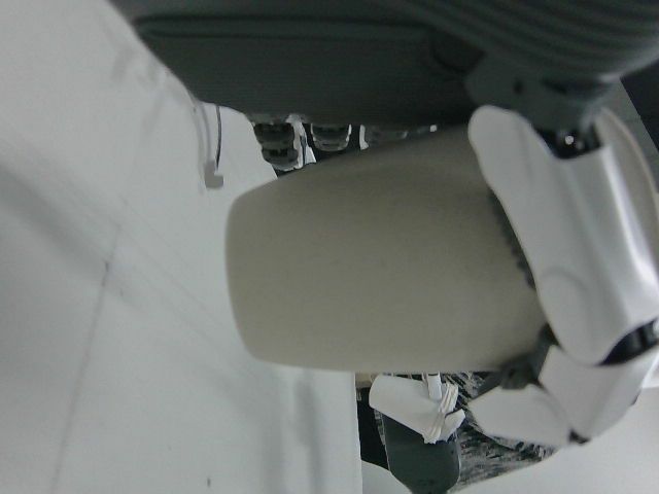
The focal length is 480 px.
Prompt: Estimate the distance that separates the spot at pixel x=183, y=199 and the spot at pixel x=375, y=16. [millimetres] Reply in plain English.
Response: My estimate is 451 mm.

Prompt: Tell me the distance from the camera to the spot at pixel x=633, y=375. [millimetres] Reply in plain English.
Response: About 80 mm from the camera.

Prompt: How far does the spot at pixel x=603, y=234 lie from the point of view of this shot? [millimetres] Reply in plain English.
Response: It's roughly 72 mm from the lens.

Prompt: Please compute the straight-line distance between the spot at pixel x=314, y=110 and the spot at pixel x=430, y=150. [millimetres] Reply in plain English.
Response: That's roughly 33 mm.

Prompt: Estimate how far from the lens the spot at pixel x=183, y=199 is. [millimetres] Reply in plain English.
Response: Around 494 mm.

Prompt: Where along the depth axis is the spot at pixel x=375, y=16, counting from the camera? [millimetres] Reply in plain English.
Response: About 72 mm from the camera.

